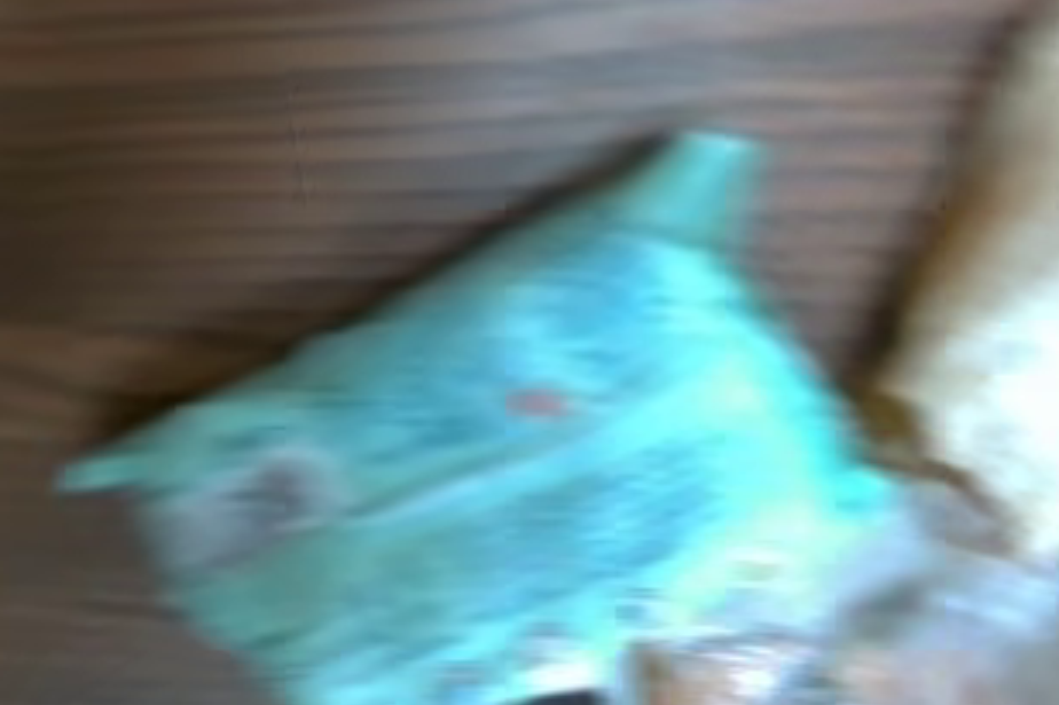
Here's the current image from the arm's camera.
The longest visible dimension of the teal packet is 114mm.
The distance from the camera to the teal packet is 190mm.
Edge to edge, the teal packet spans 79mm.
